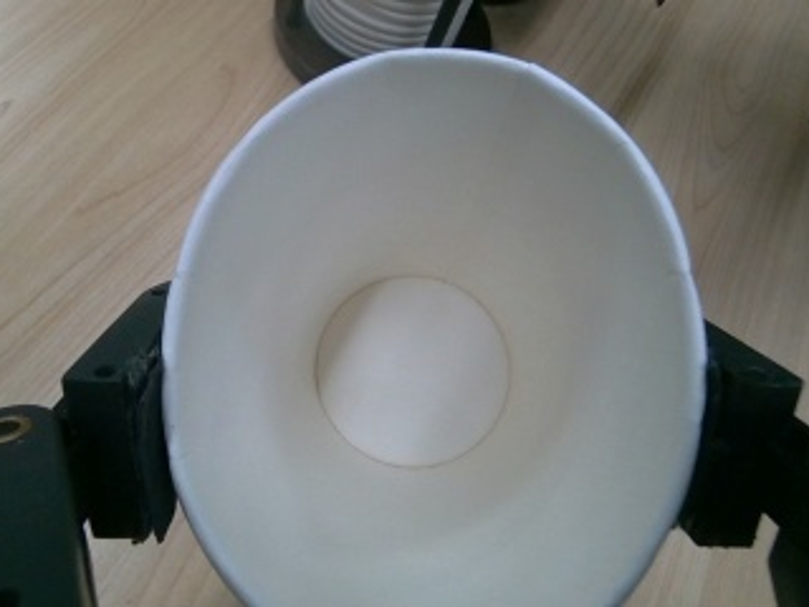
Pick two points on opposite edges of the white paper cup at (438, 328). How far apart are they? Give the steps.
Physical size ≈ 7.2 cm
Edges: (168, 328), (701, 328)
Size in the image = 701 - 168 = 533 px
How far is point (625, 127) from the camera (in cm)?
28.0
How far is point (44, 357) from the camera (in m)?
0.19
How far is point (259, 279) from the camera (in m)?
0.09
